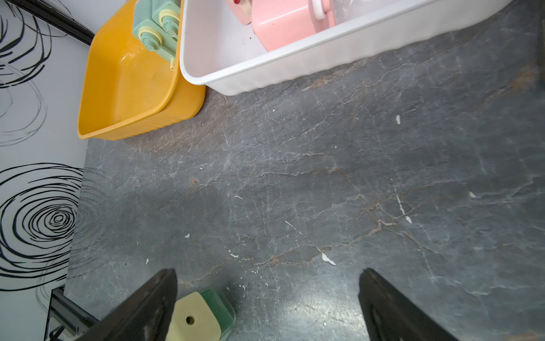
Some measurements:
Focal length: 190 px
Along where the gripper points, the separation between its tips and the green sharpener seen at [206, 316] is 0.062 meters.
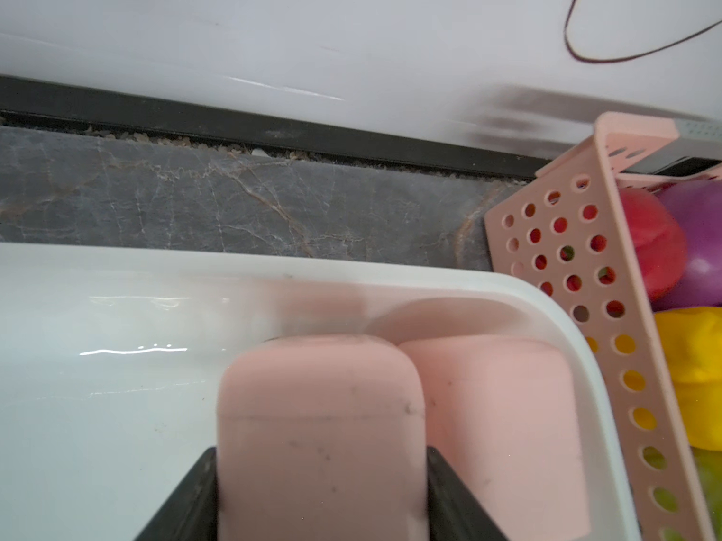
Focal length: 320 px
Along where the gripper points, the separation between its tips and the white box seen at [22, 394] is 0.035 meters.
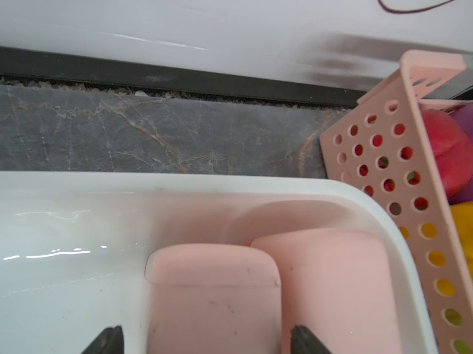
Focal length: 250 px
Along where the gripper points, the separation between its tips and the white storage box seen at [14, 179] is 0.019 meters.
